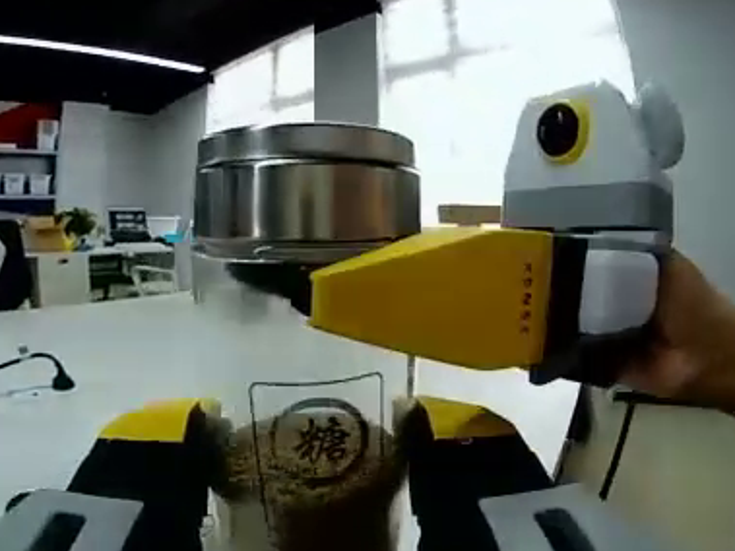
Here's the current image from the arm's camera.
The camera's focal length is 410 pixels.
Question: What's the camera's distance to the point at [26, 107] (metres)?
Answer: It's roughly 3.352m from the lens.

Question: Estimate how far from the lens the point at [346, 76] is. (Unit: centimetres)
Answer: Approximately 282.0cm.

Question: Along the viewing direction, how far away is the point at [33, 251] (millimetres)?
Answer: Estimated at 2201mm.

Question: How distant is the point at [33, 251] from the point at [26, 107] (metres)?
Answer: Close to 2.814m.

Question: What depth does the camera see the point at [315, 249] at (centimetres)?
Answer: About 7.4cm.

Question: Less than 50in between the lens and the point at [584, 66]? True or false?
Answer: false

